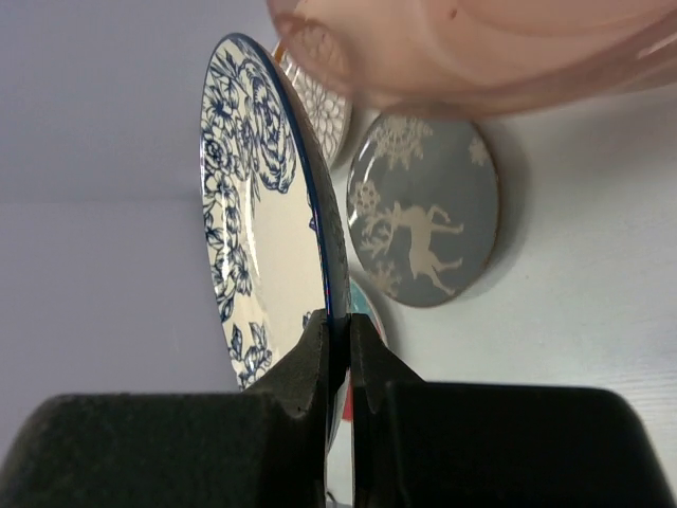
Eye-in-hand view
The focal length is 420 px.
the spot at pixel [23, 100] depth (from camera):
627 millimetres
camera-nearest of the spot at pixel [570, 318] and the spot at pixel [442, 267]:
the spot at pixel [570, 318]
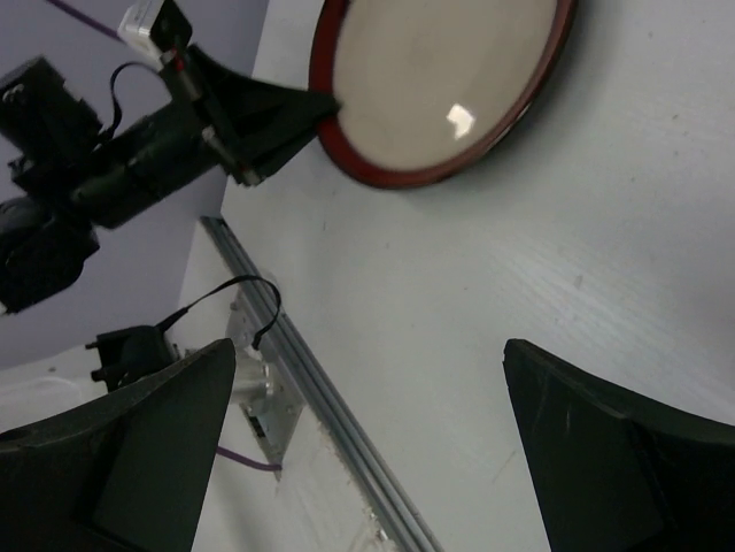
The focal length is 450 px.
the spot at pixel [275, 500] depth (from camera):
499 millimetres
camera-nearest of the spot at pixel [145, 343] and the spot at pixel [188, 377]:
the spot at pixel [188, 377]
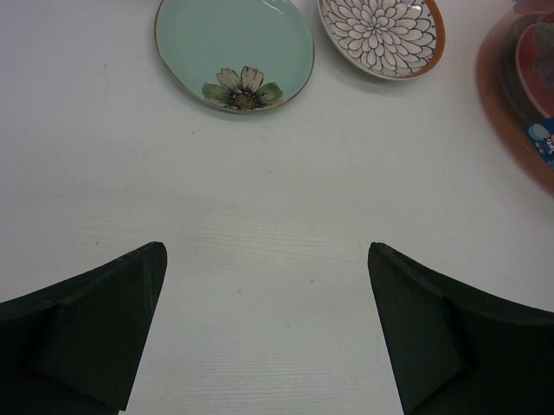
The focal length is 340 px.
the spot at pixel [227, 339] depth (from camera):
348 millimetres
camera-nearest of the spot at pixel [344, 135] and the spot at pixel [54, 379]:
the spot at pixel [54, 379]
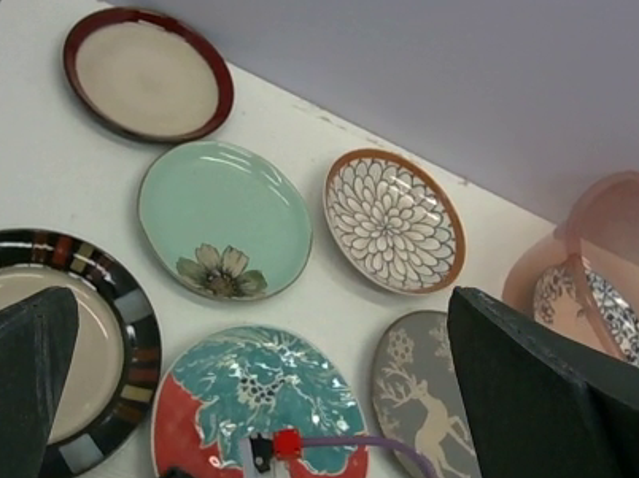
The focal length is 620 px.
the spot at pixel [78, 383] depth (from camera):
519 millimetres
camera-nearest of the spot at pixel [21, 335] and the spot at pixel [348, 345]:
the spot at pixel [21, 335]
